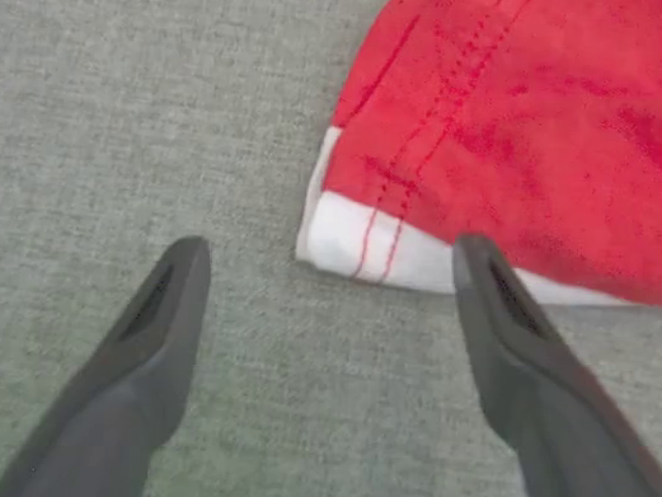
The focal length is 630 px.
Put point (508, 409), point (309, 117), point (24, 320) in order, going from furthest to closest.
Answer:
point (309, 117) → point (24, 320) → point (508, 409)

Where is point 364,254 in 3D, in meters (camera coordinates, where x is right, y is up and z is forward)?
(0.006, -0.001, 0.118)

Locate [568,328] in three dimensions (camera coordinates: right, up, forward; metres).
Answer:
(0.046, -0.015, 0.124)

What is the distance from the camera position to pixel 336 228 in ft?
0.39

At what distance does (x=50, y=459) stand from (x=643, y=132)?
119 millimetres

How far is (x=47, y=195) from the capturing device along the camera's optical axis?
12.0 centimetres

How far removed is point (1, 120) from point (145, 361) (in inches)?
2.93

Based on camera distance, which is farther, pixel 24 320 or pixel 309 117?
pixel 309 117

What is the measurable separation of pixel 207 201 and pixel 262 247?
0.01m

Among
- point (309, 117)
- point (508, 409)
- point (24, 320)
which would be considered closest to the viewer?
point (508, 409)

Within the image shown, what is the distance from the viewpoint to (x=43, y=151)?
12.3 cm

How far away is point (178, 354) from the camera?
0.09 metres

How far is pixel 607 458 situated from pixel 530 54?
9.2cm

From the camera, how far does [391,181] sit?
4.74 inches

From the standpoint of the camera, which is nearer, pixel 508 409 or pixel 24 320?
pixel 508 409

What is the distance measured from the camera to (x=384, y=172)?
0.397ft

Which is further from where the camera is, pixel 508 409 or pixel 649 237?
pixel 649 237

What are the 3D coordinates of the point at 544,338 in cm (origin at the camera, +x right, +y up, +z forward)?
(2.9, -1.2, 8.6)

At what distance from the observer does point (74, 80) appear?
0.13m

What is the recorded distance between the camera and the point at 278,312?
0.386 feet

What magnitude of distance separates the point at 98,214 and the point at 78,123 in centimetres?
2.1

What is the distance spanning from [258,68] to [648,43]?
3.40 inches

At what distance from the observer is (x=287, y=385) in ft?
0.37
